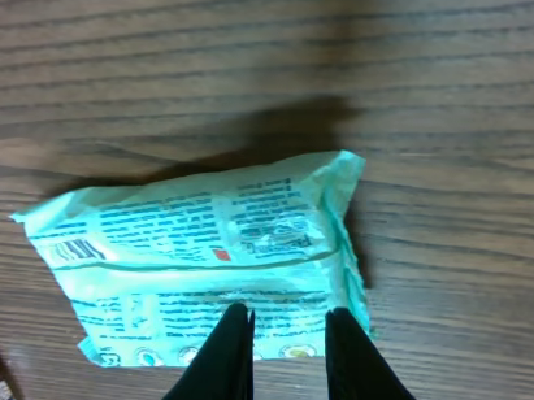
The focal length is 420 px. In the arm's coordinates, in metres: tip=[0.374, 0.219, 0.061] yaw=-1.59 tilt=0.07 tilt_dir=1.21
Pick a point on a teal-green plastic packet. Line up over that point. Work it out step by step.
Teal-green plastic packet: at (203, 253)
Going straight down, the gripper lands at: (310, 240)
Offset right in the picture ≈ -0.036 m
Offset up in the picture ≈ -0.009 m
Picture right, in the arm's axes = (cos(yaw), sin(yaw)) = (cos(-1.59), sin(-1.59)) = (-0.019, -1.000)
Picture up, in the arm's axes = (-sin(yaw), cos(yaw)) = (1.000, -0.019)
Move = offset right * picture right + offset up * picture up = -0.036 * (-0.019, -1.000) + (-0.009) * (1.000, -0.019) = (-0.008, 0.036) m
New position = tip + move = (0.374, 0.219) + (-0.008, 0.036) = (0.366, 0.255) m
Distance to move = sqrt((-0.008)^2 + 0.036^2) = 0.037 m
Lined up before the move (within 0.02 m)? 0.037 >= 0.02, so no
